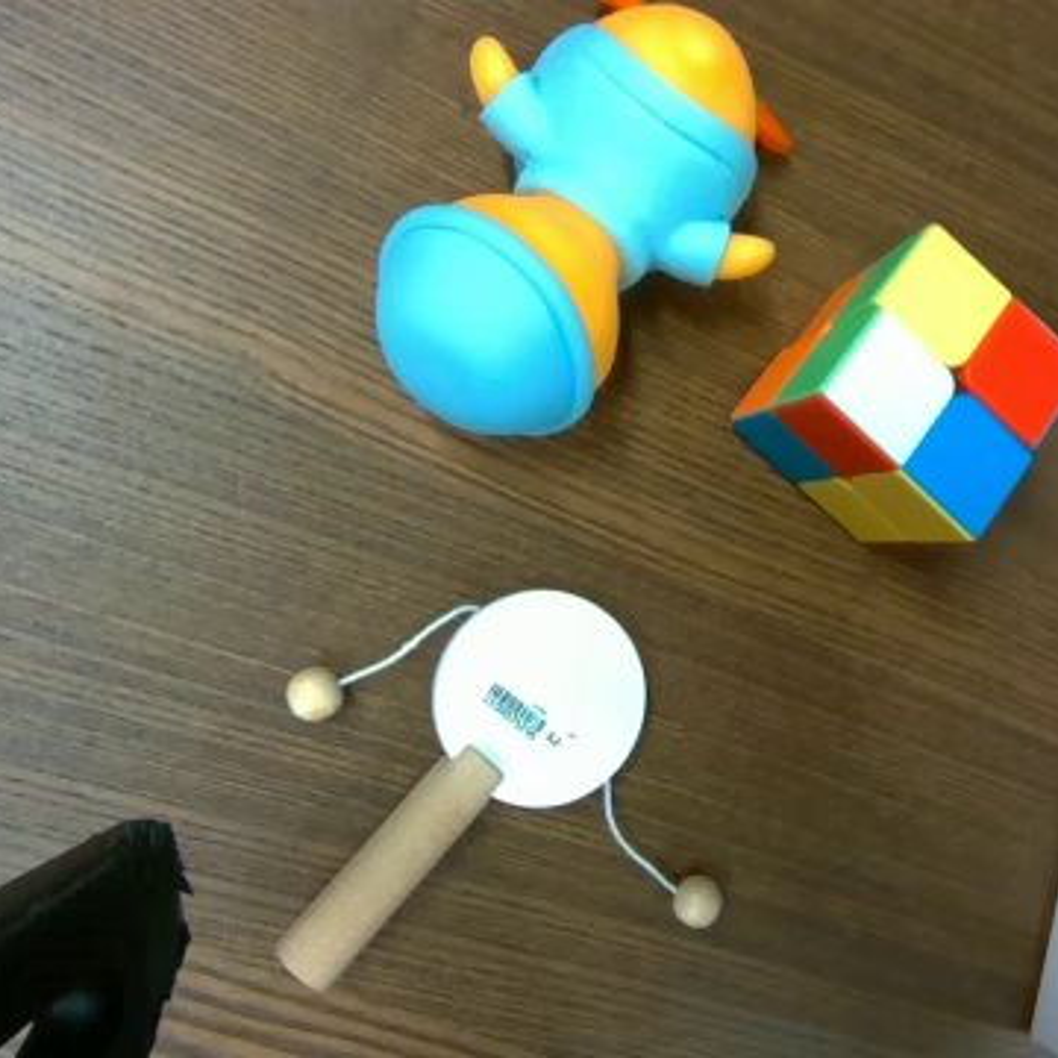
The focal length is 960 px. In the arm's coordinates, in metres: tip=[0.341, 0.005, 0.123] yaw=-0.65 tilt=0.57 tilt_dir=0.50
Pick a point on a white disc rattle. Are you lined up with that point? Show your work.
White disc rattle: at (539, 686)
Spot straight below the gripper: (495, 711)
Gap right in the picture: about 0.011 m
Gap up in the picture: about 0.006 m
Picture right, in the arm's axes = (cos(yaw), sin(yaw)) = (cos(-0.65), sin(-0.65)) = (0.796, -0.605)
Picture up, in the arm's axes = (-sin(yaw), cos(yaw)) = (0.605, 0.796)
Move = gap right * picture right + gap up * picture up = 0.011 * (0.796, -0.605) + 0.006 * (0.605, 0.796) = (0.012, -0.002) m
Target = tip + move = (0.341, 0.005) + (0.012, -0.002) = (0.353, 0.003) m
Length of the move = sqrt(0.012^2 + (-0.002)^2) = 0.012 m
Lined up (within 0.02 m)? 0.012 < 0.02, so yes
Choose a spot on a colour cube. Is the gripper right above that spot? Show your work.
Colour cube: at (897, 412)
Spot straight below the gripper: (495, 711)
Gap right in the picture: about 0.080 m
Gap up in the picture: about 0.066 m
Picture right, in the arm's axes = (cos(yaw), sin(yaw)) = (cos(-0.65), sin(-0.65)) = (0.796, -0.605)
Picture up, in the arm's axes = (-sin(yaw), cos(yaw)) = (0.605, 0.796)
Move = gap right * picture right + gap up * picture up = 0.080 * (0.796, -0.605) + 0.066 * (0.605, 0.796) = (0.104, 0.004) m
Target = tip + move = (0.341, 0.005) + (0.104, 0.004) = (0.445, 0.009) m
Length of the move = sqrt(0.104^2 + 0.004^2) = 0.104 m
Lined up (within 0.02 m)? 0.104 >= 0.02, so no
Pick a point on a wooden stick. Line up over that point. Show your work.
Wooden stick: at (324, 941)
Spot straight below the gripper: (495, 711)
Gap right in the picture: about -0.036 m
Gap up in the picture: about -0.046 m
Picture right, in the arm's axes = (cos(yaw), sin(yaw)) = (cos(-0.65), sin(-0.65)) = (0.796, -0.605)
Picture up, in the arm's axes = (-sin(yaw), cos(yaw)) = (0.605, 0.796)
Move = gap right * picture right + gap up * picture up = -0.036 * (0.796, -0.605) + (-0.046) * (0.605, 0.796) = (-0.056, -0.015) m
Target = tip + move = (0.341, 0.005) + (-0.056, -0.015) = (0.285, -0.010) m
Length of the move = sqrt((-0.056)^2 + (-0.015)^2) = 0.058 m
Already lined up (within 0.02 m)? 0.058 >= 0.02, so no
